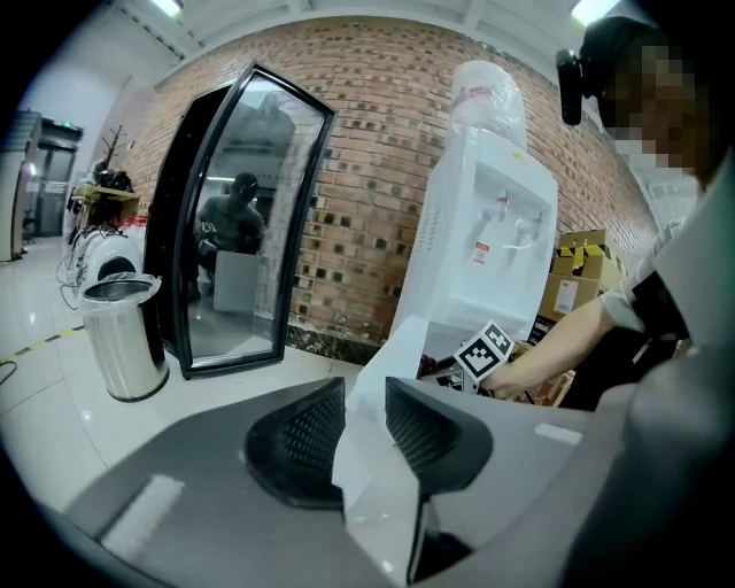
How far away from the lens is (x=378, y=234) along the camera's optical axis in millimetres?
703

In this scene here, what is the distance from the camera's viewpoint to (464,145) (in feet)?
0.874

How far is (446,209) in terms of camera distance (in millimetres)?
340

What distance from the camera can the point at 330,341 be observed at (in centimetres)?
77.1

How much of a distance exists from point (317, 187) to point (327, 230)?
20.1 centimetres

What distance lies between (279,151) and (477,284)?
691 millimetres

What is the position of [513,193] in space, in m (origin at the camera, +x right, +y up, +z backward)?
(0.345, 0.234, -0.301)

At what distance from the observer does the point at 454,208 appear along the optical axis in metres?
0.300

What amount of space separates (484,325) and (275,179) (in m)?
0.709

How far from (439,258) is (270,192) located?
0.536 m

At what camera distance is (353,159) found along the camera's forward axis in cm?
64.9

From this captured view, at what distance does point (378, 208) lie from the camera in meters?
0.685

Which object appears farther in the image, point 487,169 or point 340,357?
point 340,357

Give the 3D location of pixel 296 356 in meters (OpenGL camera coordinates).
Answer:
(-0.315, -0.288, -0.718)

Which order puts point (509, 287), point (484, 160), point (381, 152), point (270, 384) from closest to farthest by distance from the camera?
point (484, 160)
point (509, 287)
point (270, 384)
point (381, 152)

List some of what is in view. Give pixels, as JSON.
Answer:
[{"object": "water dispenser", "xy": [488, 241]}]

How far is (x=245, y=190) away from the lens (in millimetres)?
404

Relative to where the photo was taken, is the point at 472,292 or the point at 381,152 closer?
the point at 472,292
